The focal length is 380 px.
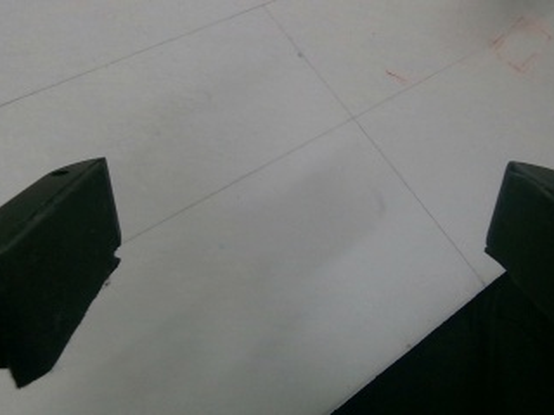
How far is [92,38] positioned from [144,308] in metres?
0.147

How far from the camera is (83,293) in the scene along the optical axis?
74mm

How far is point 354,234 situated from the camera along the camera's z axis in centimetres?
17.8

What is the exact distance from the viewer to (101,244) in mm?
81

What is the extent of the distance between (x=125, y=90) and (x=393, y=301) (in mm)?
167

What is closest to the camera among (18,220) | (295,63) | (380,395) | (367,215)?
(18,220)

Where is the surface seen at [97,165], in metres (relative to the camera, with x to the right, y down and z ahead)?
(-0.038, -0.009, 0.080)

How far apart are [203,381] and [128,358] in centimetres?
3.0

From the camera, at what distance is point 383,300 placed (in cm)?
16.8

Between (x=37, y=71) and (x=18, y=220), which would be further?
(x=37, y=71)

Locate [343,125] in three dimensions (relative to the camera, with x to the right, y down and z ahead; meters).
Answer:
(0.036, -0.044, 0.199)

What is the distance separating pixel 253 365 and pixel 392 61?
0.599 feet

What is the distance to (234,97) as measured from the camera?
197 mm

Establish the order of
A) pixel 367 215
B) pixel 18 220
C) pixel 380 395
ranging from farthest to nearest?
1. pixel 367 215
2. pixel 380 395
3. pixel 18 220

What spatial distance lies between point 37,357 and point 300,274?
0.384 feet

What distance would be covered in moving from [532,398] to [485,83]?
169 mm

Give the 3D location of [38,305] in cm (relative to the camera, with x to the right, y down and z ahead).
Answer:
(-4.0, 1.6, 6.2)

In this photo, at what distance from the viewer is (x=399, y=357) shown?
0.160 meters

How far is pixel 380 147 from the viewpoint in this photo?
0.647 feet

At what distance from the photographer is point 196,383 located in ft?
0.479

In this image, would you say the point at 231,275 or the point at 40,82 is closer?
the point at 231,275

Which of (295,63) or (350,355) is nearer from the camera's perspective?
(350,355)

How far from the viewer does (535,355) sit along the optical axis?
16.6 cm
